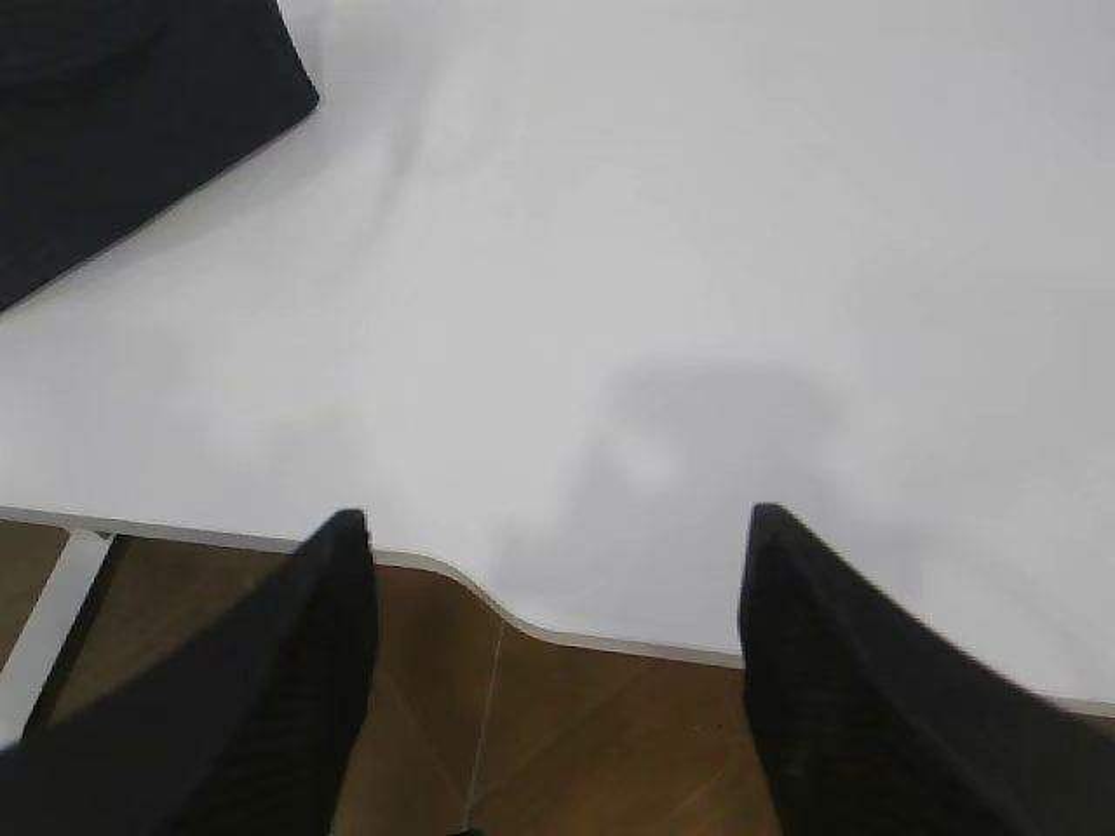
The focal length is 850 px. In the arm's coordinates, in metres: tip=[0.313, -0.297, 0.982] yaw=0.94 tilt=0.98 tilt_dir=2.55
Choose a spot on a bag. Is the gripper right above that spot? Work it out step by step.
Bag: pixel (122, 122)
Where the gripper would land: (580, 786)
Offset right in the image ≈ -0.224 m
Offset up in the image ≈ 0.310 m
Image right, in the arm's axes = (cos(yaw), sin(yaw)) = (cos(0.94), sin(0.94)) = (0.590, 0.808)
Image up, in the arm's axes = (-sin(yaw), cos(yaw)) = (-0.808, 0.590)
Move = offset right × image right + offset up × image up = -0.224 × (0.590, 0.808) + 0.310 × (-0.808, 0.590) = (-0.383, 0.002) m
New position = tip + move = (0.313, -0.297) + (-0.383, 0.002) = (-0.070, -0.295) m
Length of the move = √((-0.383)² + 0.002²) = 0.383 m
Lined up (within 0.02 m)? 0.383 ≥ 0.02, so no
